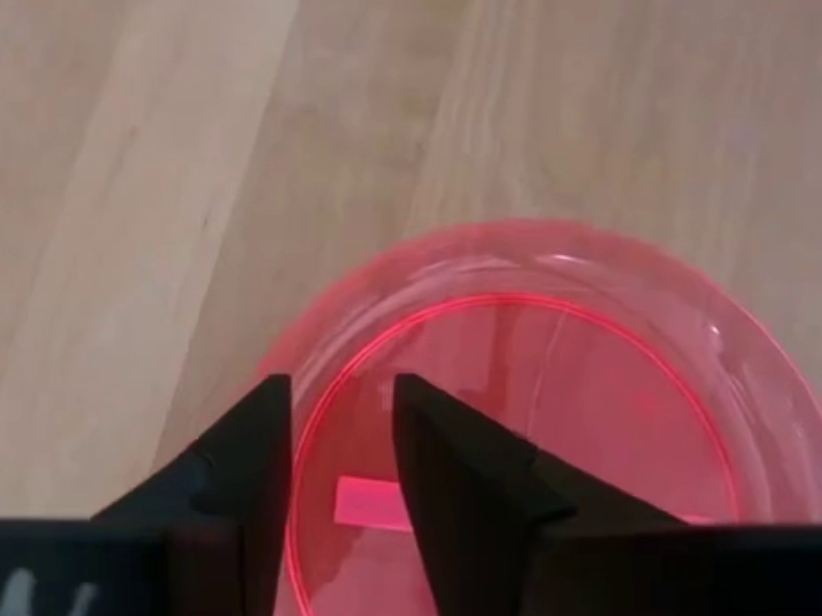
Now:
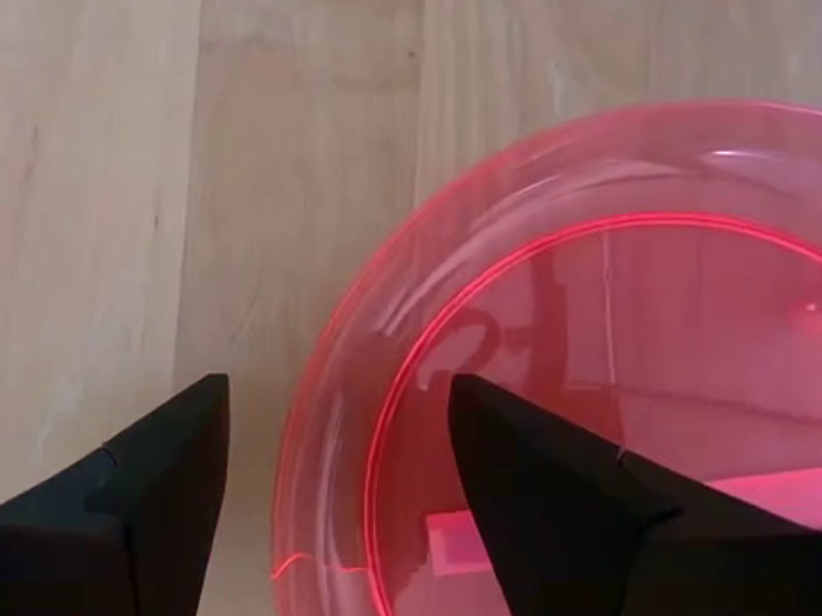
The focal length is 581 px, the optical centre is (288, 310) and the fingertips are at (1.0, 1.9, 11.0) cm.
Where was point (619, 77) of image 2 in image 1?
[561, 198]
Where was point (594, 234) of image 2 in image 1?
[512, 303]
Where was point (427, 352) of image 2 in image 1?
[364, 362]
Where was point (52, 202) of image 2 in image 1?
[131, 190]
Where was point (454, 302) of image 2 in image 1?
[396, 327]
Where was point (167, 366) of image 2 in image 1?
[186, 338]
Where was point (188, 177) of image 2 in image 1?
[236, 196]
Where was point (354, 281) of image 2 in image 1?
[326, 291]
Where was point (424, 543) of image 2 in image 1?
[333, 497]
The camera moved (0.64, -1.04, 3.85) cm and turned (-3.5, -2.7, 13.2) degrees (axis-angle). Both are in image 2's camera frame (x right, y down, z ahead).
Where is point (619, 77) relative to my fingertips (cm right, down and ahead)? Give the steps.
Same point in image 1: (561, 198)
Lens distortion: small
Corrected for the turn = (561, 198) rotated by (3.5, 2.7, -13.2) degrees = (561, 93)
Parallax in x = 561 - 619 = -58 px
Pixels from centre = 561 - 288 = 273 px
Depth = (focal length × move right - pixels from centre × move ahead) / parallax = (581 × 0.64 - 273 × 3.85) / (-58) = (371.84 - 1051.05) / (-58) = -679.21 / (-58) = 11.7 cm
Right of the camera = (x - centre x) × depth / focal length = (619 - 288) × 11.7 / 581 = 6.7 cm
Down from the camera = (y - centre y) × depth / focal length = (77 - 310) × 11.7 / 581 = -4.7 cm
Offset = (right, down, depth) - fingertips = (6.7, -4.7, 11.7) - (1.0, 1.9, 11.0) = (5.7, -6.6, 0.7) cm
Between the fingers? no
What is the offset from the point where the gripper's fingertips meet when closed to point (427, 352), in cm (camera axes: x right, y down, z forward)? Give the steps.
Same point in image 1: (364, 362)
Lens distortion: small
Corrected for the turn = (364, 362) rotated by (3.5, 2.7, -13.2) degrees = (397, 305)
Parallax in y = 305 - 352 = -47 px
Pixels from centre = 305 - 310 = -5 px
Depth = (focal length × move down - pixels from centre × move ahead) / parallax = (581 × (-1.04) - (-5) × 3.85) / (-47) = (-604.24 - (-19.25)) / (-47) = -584.99 / (-47) = 12.4 cm
Right of the camera = (x - centre x) × depth / focal length = (427 - 288) × 12.4 / 581 = 3.0 cm
Down from the camera = (y - centre y) × depth / focal length = (352 - 310) × 12.4 / 581 = 0.9 cm
Offset = (right, down, depth) - fingertips = (3.0, 0.9, 12.4) - (1.0, 1.9, 11.0) = (2.0, -1.0, 1.4) cm
Between the fingers? no
